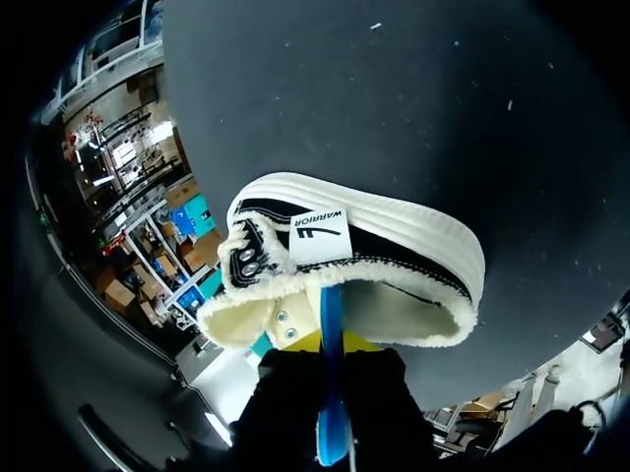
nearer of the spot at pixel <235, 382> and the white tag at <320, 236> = white tag at <320, 236>
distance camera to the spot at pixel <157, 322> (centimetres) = 215
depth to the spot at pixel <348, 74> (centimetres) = 8
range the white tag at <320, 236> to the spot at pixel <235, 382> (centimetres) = 379
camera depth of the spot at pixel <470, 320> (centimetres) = 8
